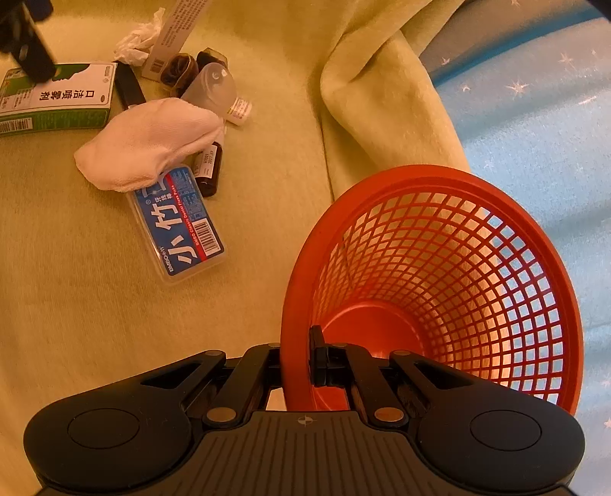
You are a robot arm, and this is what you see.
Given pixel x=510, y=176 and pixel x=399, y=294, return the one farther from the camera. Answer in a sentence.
Pixel x=510, y=176 is more distant.

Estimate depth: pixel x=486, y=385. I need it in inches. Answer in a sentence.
It's roughly 2.4 inches from the lens.

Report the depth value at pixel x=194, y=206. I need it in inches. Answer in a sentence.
The depth is 7.6 inches.

